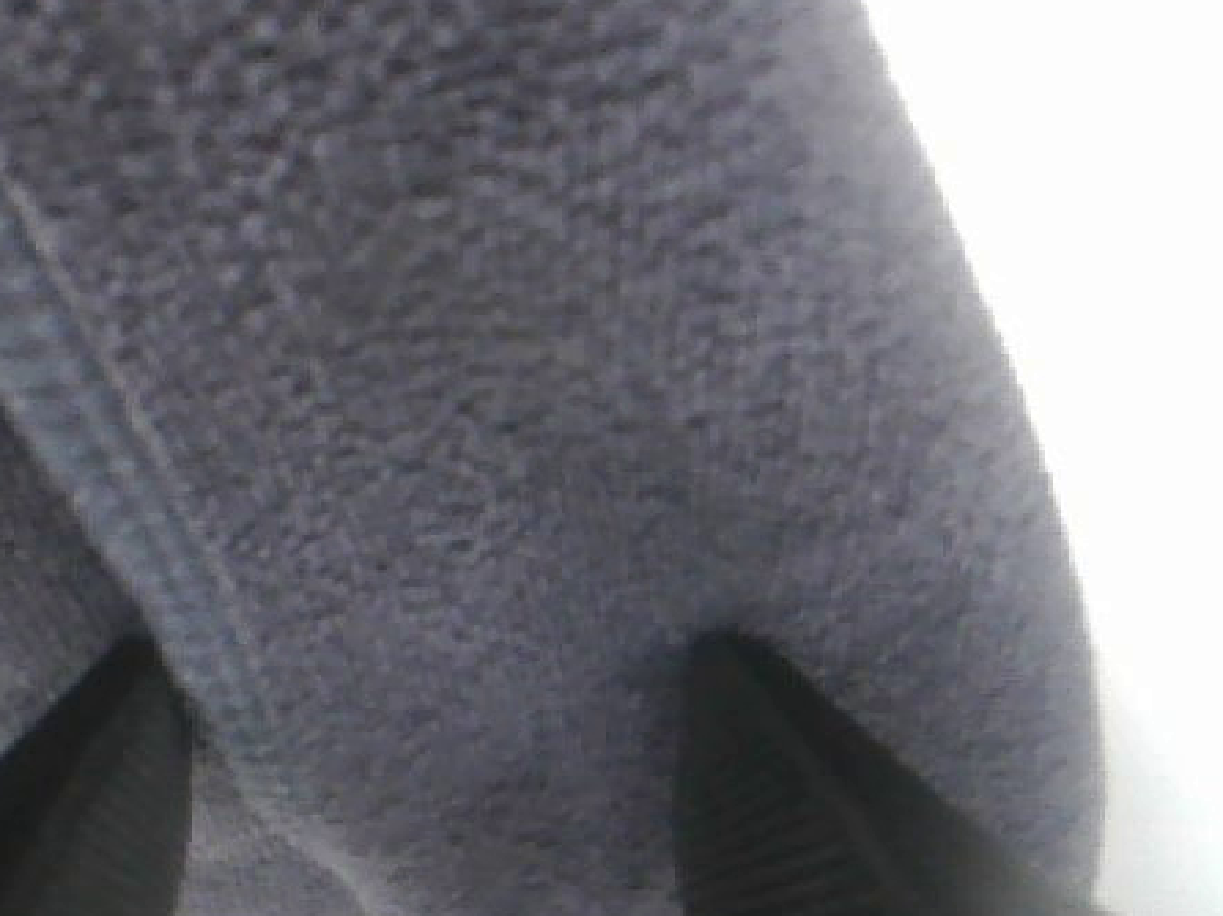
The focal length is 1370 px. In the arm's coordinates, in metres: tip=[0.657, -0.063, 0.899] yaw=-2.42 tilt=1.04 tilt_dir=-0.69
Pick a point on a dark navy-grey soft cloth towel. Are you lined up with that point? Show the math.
Dark navy-grey soft cloth towel: at (335, 231)
Spot straight below the gripper: (433, 734)
Offset right in the image ~ 0.006 m (as if seen from straight overhead; perspective puts the point's pixel left of the landing spot)
Offset up in the image ~ 0.011 m
Image right, in the arm's axes = (cos(yaw), sin(yaw)) = (cos(-2.42), sin(-2.42)) = (-0.751, -0.661)
Image up, in the arm's axes = (-sin(yaw), cos(yaw)) = (0.661, -0.751)
Move = offset right * image right + offset up * image up = 0.006 * (-0.751, -0.661) + 0.011 * (0.661, -0.751) = (0.003, -0.012) m
Goal = tip + move = (0.657, -0.063) + (0.003, -0.012) = (0.660, -0.075) m
Length of the move = sqrt(0.003**2 + (-0.012)**2) = 0.012 m
Lined up (within 0.02 m)? 0.012 < 0.02, so yes
